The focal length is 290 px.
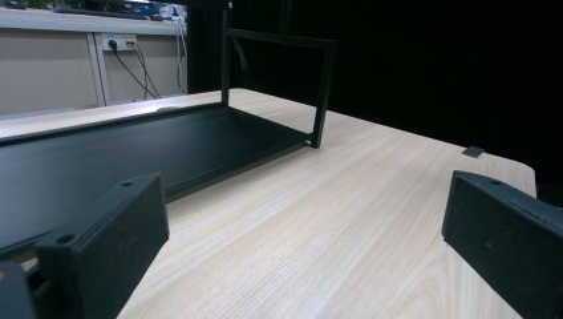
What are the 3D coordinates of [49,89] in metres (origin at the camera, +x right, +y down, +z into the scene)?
(-1.086, -0.330, 1.341)

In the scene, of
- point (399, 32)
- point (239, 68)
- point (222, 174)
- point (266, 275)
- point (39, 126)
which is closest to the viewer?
point (266, 275)

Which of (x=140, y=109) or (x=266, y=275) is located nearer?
(x=266, y=275)

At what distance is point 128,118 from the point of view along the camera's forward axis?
38.4 cm

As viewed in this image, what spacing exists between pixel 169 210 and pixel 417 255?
195 mm

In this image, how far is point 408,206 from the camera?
0.27m

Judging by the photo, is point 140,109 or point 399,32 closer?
point 140,109

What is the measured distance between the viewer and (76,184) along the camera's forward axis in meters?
0.25

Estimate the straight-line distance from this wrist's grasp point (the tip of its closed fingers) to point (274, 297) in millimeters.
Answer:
90

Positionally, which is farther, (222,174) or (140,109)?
(140,109)

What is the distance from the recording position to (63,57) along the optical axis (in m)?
1.34

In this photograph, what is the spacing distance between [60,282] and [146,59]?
1.82m

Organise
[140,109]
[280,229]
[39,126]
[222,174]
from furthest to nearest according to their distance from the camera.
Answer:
[140,109], [39,126], [222,174], [280,229]

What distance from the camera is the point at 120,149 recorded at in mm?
320

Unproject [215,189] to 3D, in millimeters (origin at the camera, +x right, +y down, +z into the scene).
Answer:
(-62, 28, 274)

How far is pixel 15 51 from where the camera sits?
1.21 meters

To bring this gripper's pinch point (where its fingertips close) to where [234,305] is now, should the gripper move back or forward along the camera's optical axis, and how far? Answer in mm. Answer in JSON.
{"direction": "forward", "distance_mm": 46}

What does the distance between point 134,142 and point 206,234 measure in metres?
0.19

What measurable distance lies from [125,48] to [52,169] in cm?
151.1

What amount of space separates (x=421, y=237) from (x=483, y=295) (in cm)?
5.7

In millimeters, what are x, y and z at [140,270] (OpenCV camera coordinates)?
(-39, 30, 79)

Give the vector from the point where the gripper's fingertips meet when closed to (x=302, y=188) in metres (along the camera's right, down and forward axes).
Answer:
(0.011, 0.020, 0.174)

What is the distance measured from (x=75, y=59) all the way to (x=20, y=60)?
20.0 cm

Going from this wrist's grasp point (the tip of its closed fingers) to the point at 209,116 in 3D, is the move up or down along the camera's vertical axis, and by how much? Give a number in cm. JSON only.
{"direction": "up", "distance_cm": 7.6}

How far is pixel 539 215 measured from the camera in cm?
6.7

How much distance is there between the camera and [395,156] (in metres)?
0.39

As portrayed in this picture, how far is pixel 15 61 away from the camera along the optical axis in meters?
1.23
